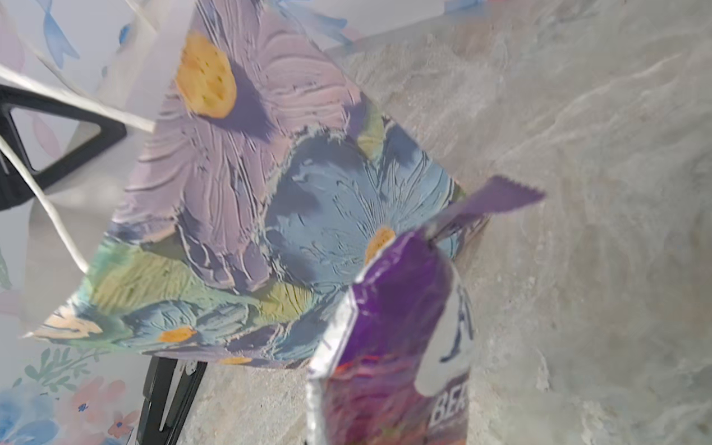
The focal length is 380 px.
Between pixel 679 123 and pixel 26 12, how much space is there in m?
0.698

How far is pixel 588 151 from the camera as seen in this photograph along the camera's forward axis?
0.313 metres

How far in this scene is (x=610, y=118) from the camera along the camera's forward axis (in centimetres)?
31.4

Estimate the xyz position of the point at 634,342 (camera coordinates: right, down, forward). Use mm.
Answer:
(174, 72, 243)

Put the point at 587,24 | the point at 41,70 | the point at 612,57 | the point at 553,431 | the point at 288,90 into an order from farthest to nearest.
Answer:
the point at 41,70
the point at 587,24
the point at 612,57
the point at 553,431
the point at 288,90

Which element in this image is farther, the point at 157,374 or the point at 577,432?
the point at 157,374

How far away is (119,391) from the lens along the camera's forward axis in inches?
22.79

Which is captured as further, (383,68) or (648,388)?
(383,68)

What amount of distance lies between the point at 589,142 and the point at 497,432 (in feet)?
0.719

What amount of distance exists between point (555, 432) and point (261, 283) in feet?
0.698

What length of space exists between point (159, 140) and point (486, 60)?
14.35 inches

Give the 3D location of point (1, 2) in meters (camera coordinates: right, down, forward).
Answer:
(-0.437, -0.253, 0.462)

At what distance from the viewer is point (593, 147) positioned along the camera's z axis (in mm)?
312

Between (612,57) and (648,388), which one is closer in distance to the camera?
(648,388)

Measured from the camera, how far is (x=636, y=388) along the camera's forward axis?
0.233 metres

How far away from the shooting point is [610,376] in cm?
24.2

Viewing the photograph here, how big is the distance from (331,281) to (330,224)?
0.034 meters

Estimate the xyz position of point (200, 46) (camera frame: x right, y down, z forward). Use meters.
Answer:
(-0.060, -0.062, 0.147)

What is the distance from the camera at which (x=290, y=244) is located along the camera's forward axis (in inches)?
7.55

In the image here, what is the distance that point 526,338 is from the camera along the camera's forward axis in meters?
0.279

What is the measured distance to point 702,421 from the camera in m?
0.212

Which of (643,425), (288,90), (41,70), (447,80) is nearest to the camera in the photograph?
(288,90)
